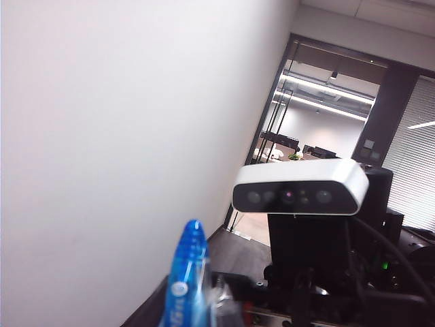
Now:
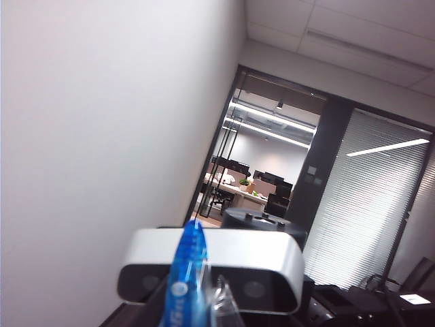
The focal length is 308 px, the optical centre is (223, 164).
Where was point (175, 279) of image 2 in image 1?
on the gripper
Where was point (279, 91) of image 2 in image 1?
[333, 60]
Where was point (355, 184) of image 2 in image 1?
[416, 158]
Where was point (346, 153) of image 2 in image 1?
[409, 125]
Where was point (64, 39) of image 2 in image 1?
[127, 16]
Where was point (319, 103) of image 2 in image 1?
[379, 72]
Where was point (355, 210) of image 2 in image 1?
[416, 186]
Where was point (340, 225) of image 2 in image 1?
[399, 201]
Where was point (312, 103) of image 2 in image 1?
[371, 72]
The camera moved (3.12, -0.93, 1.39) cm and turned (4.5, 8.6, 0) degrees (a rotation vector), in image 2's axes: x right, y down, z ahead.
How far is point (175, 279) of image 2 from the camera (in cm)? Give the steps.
Same point in image 1: it moves with the camera, so can't triangulate
Depth by eye ≈ 8.4 cm
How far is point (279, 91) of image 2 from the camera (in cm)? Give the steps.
Same point in image 1: (333, 60)
Lens distortion: small
With the camera's turn undone = (333, 60) rotated by (-4.5, -8.6, 0) degrees = (281, 90)
Parallax in x = 281 - 279 = 2 px, too small to triangulate
Depth by eye ≈ 312.7 cm
